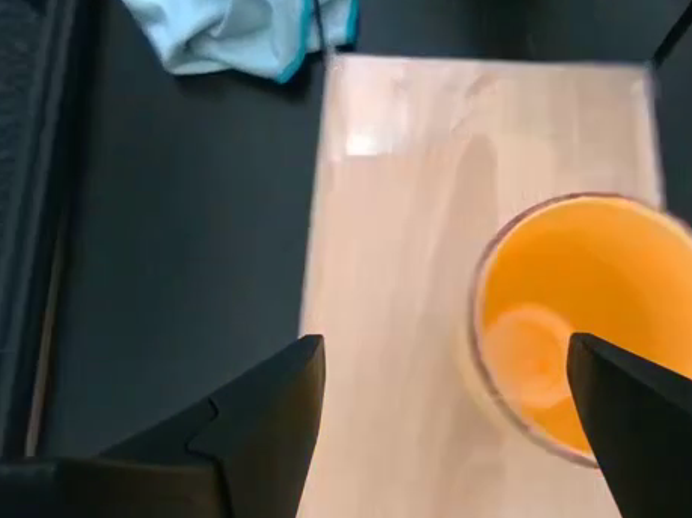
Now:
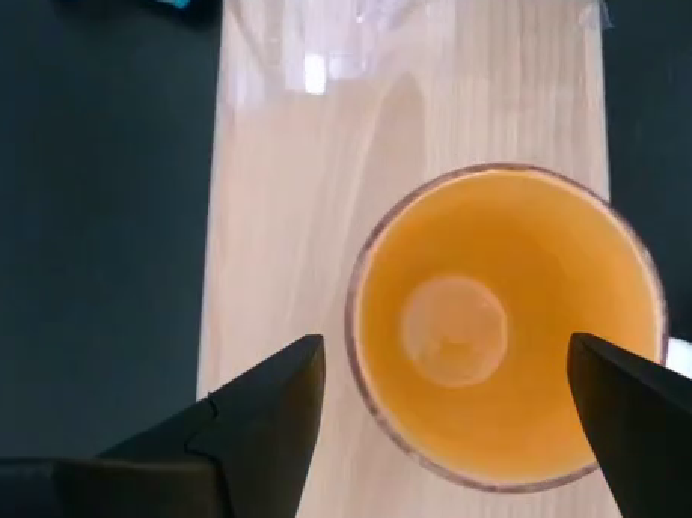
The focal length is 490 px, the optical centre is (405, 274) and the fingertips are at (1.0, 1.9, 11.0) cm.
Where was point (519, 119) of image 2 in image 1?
[581, 176]
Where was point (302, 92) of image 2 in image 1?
[390, 150]
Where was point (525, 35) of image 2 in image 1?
[583, 106]
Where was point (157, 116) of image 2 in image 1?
[258, 173]
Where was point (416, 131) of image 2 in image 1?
[490, 184]
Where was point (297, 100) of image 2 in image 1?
[386, 157]
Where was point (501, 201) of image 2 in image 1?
[585, 229]
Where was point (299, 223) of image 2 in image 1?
[388, 260]
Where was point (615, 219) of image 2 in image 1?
out of view
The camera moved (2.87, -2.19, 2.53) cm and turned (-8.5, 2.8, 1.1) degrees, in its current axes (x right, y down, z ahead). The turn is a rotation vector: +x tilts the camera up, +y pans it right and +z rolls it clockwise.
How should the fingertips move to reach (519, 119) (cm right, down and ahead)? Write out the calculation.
Same point in image 1: (581, 176)
Lens distortion: small
With the camera's turn undone = (581, 176) rotated by (8.5, -2.8, -1.1) degrees = (559, 97)
Shift in x = 559 - 519 = 40 px
Pixels from centre = 559 - 405 = 154 px
Depth = (focal length * move right - pixels from centre * move ahead) / shift = (490 * 2.87 - 154 * 2.53) / 40 = (1406.3 - 389.62) / 40 = 1016.68 / 40 = 25.4 cm
Right of the camera = (x - centre x) * depth / focal length = (519 - 405) * 25.4 / 490 = 5.9 cm
Down from the camera = (y - centre y) * depth / focal length = (119 - 274) * 25.4 / 490 = -8.0 cm
From the fingertips = (right, down, depth) - fingertips = (5.9, -8.0, 25.4) - (1.0, 1.9, 11.0) = (4.9, -9.9, 14.4) cm
Would closing now pinch that exact spot? no
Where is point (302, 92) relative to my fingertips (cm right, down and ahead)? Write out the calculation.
Same point in image 1: (390, 150)
Lens distortion: small
With the camera's turn undone = (390, 150) rotated by (8.5, -2.8, -1.1) degrees = (361, 69)
Shift in x = 361 - 302 = 59 px
Pixels from centre = 361 - 405 = -44 px
Depth = (focal length * move right - pixels from centre * move ahead) / shift = (490 * 2.87 - (-44) * 2.53) / 59 = (1406.3 - (-111.32)) / 59 = 1517.62 / 59 = 25.7 cm
Right of the camera = (x - centre x) * depth / focal length = (302 - 405) * 25.7 / 490 = -5.4 cm
Down from the camera = (y - centre y) * depth / focal length = (92 - 274) * 25.7 / 490 = -9.5 cm
From the fingertips = (right, down, depth) - fingertips = (-5.4, -9.5, 25.7) - (1.0, 1.9, 11.0) = (-6.4, -11.4, 14.7) cm
Would closing now pinch that exact spot? no
